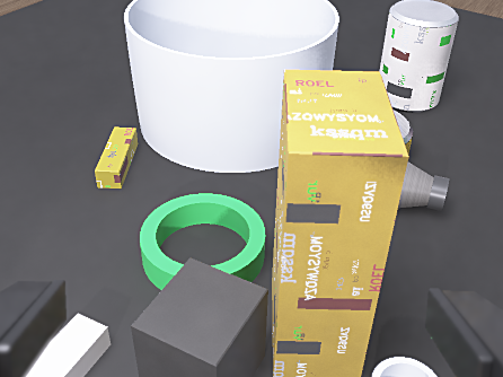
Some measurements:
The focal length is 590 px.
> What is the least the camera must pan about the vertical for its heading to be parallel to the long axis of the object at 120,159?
2 deg
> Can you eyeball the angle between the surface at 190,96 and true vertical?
1 deg
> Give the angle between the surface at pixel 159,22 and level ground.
89 deg
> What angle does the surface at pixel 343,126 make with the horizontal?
0 deg
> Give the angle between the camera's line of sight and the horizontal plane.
38 deg
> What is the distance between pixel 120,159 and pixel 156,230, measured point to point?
0.112 metres
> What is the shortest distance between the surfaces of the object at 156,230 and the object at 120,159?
0.068 metres
